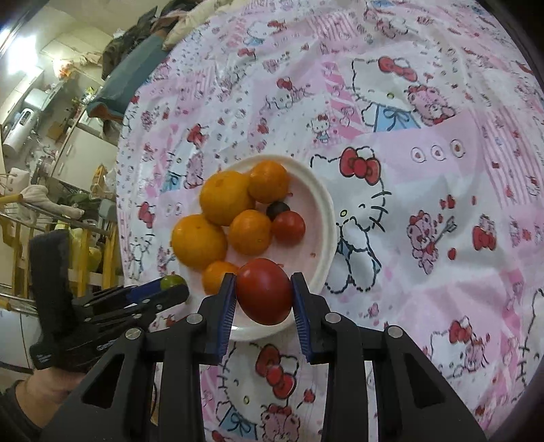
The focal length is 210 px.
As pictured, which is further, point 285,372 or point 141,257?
point 141,257

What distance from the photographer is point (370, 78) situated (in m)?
0.184

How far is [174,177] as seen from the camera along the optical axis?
1.020ft

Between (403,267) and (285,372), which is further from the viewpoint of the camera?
(285,372)

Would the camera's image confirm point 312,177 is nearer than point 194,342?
No

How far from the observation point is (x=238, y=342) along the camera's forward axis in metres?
0.200

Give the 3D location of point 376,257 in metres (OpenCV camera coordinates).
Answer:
(0.091, 0.025, 0.150)

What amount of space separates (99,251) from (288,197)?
1.960 m

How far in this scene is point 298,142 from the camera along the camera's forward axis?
219mm

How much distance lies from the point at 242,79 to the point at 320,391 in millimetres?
432

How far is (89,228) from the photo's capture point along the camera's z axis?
3.628 ft

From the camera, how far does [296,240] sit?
0.189 metres

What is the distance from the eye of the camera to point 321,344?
6.4 cm

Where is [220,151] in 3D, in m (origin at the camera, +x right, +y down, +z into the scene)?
(-0.061, -0.106, 0.277)

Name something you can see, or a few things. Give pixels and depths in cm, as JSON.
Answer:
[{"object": "red tomato", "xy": [264, 291], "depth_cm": 10.2}]

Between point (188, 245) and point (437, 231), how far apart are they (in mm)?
235

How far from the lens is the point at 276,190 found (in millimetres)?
199

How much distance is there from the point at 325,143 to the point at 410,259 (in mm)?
139
